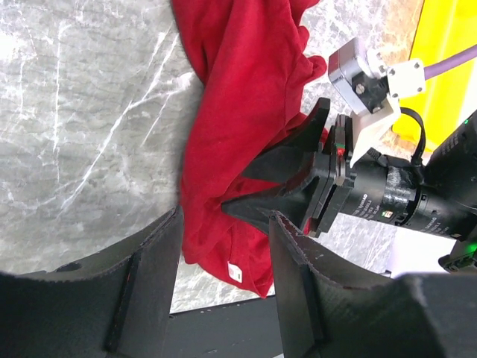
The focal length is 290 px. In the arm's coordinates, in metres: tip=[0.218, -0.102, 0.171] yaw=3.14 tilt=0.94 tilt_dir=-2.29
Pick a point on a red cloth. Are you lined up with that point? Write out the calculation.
Red cloth: pixel (244, 45)
Where the gripper would land if it went straight down: (114, 169)
Offset right in the picture ≈ 0.106 m
Offset up in the picture ≈ 0.112 m
Picture right, in the arm's axes = (cos(yaw), sin(yaw)) = (cos(3.14), sin(3.14)) = (-1.000, 0.002)
Picture up, in the arm's axes = (-sin(yaw), cos(yaw)) = (-0.002, -1.000)
Move = offset right · picture right + offset up · picture up = 0.106 · (-1.000, 0.002) + 0.112 · (-0.002, -1.000) = (-0.106, -0.112) m
Goal = tip + move = (0.218, -0.102) + (-0.106, -0.112) = (0.112, -0.214) m
Distance to move = √((-0.106)² + (-0.112)²) = 0.154 m
Lined up (within 0.02 m)? 0.154 ≥ 0.02, so no
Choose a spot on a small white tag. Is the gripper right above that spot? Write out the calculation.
Small white tag: pixel (234, 270)
Where the gripper would land if it went straight down: (114, 169)
Offset right in the picture ≈ 0.129 m
Offset up in the picture ≈ -0.143 m
Picture right, in the arm's axes = (cos(yaw), sin(yaw)) = (cos(3.14), sin(3.14)) = (-1.000, 0.002)
Picture up, in the arm's axes = (-sin(yaw), cos(yaw)) = (-0.002, -1.000)
Move = offset right · picture right + offset up · picture up = 0.129 · (-1.000, 0.002) + (-0.143) · (-0.002, -1.000) = (-0.129, 0.143) m
Goal = tip + move = (0.218, -0.102) + (-0.129, 0.143) = (0.089, 0.041) m
Distance to move = √((-0.129)² + 0.143²) = 0.193 m
Lined up (within 0.02 m)? 0.193 ≥ 0.02, so no
